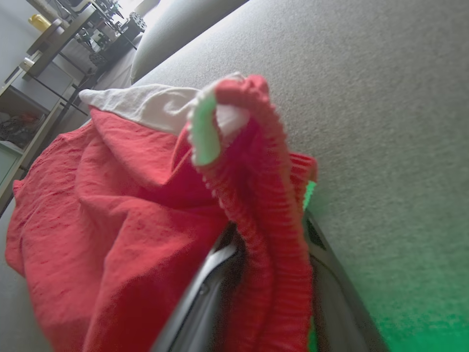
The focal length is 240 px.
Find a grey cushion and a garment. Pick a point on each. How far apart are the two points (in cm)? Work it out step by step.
Grey cushion: pixel (189, 16), depth ≈ 47.1 cm
Garment: pixel (113, 220), depth ≈ 11.6 cm
Offset in the image plane ≈ 34.5 cm
Depth offset = 47.1 − 11.6 = 35.5 cm
Total distance = √(offset in the image plane² + depth offset²) = √(34.5² + 35.5²) = 49.5 cm
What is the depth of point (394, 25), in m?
0.129
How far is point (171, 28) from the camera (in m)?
0.492
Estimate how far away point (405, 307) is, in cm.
7.5
